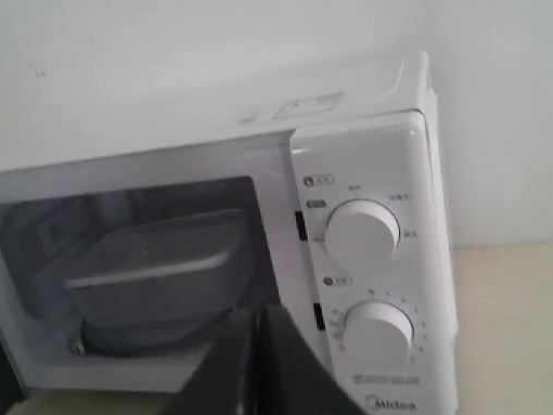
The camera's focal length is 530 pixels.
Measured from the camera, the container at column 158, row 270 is 52.1 centimetres away.
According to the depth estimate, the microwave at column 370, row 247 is 33.4 centimetres from the camera.
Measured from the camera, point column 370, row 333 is 35.8 centimetres away.
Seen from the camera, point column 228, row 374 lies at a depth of 8.7 centimetres.
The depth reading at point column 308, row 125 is 35.3 centimetres.
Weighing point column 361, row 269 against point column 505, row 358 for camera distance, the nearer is point column 361, row 269.
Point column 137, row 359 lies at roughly 51.3 centimetres from the camera.
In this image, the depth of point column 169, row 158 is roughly 37.3 centimetres.
